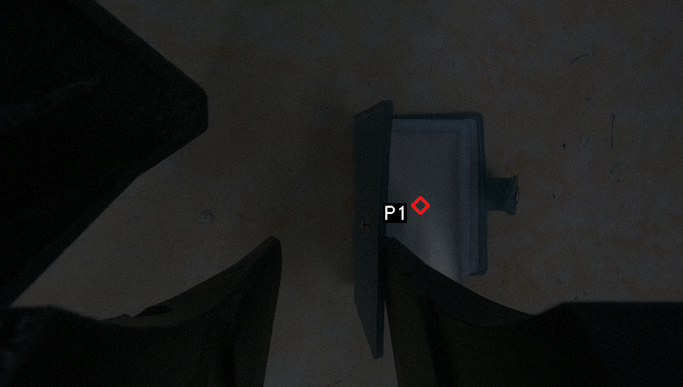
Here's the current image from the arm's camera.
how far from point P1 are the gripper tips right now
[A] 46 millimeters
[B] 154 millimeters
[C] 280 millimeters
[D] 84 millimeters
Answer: D
